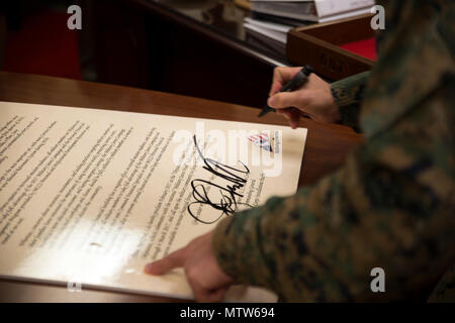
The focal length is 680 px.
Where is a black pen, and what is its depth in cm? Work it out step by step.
Location: (291, 86)
Opposite edges: (258, 116), (311, 68)
Apparent size = √((311 - 258)² + (116 - 68)²) = 72 px
Actual size ≈ 12.0 cm
Distance = focal length × actual size / apparent size = 680 × 12.0 / 72 = 113.3 cm
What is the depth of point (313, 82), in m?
1.13
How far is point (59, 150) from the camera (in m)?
1.07
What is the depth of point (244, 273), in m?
0.80
